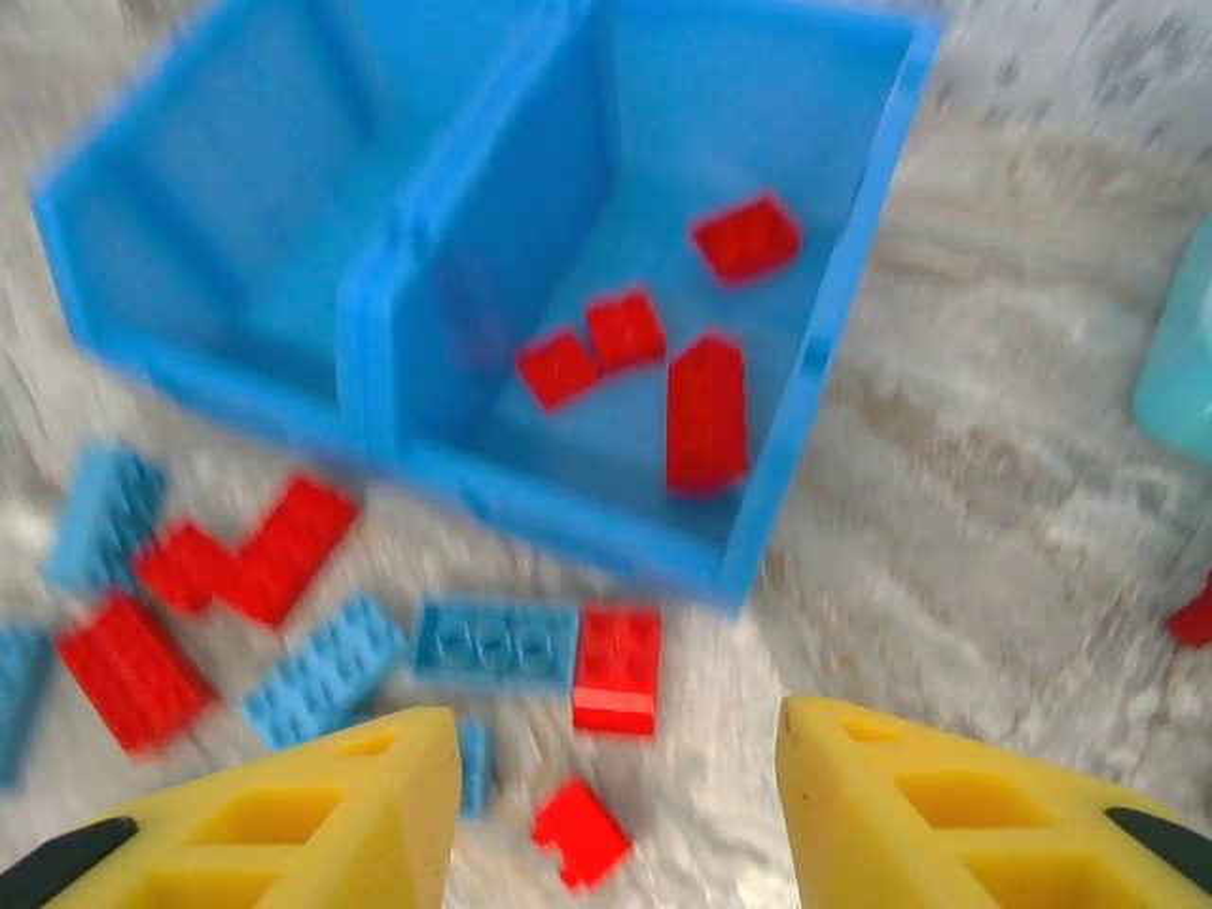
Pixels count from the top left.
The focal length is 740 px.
The width across the glossy red studded brick at (620,639) works out to 3.1 centimeters.
The overall length of the glossy red studded brick at (620,639) works out to 4.6 centimeters.
When the red lego at (574,822) and the bright blue two-compartment plastic bin at (317,231) are compared by camera distance, the farther is the bright blue two-compartment plastic bin.
From where the picture was taken, the glossy red studded brick at (620,639) is about 28.6 centimeters away.
